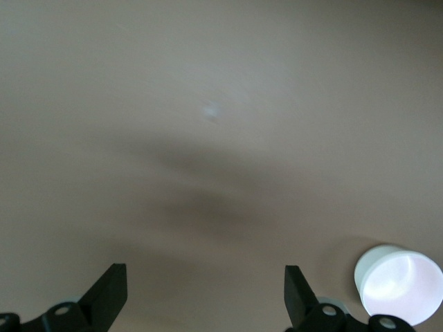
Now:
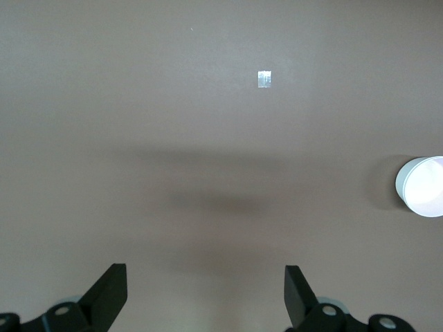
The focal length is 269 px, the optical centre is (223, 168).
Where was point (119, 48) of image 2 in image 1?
[17, 38]
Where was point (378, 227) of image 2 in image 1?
hidden
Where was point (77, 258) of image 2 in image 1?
out of view
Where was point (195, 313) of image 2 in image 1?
out of view
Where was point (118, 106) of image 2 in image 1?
[6, 114]
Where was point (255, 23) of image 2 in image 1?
[204, 44]
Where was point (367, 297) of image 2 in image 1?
out of view
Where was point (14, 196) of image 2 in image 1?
out of view
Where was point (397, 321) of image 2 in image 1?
on the gripper
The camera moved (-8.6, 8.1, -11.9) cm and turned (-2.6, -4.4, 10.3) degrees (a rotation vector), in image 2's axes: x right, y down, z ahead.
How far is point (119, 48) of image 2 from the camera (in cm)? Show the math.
In image 1: (17, 38)
Lens distortion: small
With the camera's turn undone = (17, 38) rotated by (2.6, 4.4, -10.3) degrees = (25, 67)
Shift in x = 25 − 119 = -94 px
Pixels from centre = 25 − 223 = -198 px
Depth = (focal length × move right − pixels from centre × move ahead) / shift = (269 × (-8.6) − (-198) × (-11.9)) / (-94) = (-2313.4 − 2356.2) / (-94) = -4669.6 / (-94) = 49.7 cm
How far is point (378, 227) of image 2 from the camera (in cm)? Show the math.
In image 1: hidden, so can't triangulate
Estimated depth ≈ 57.2 cm
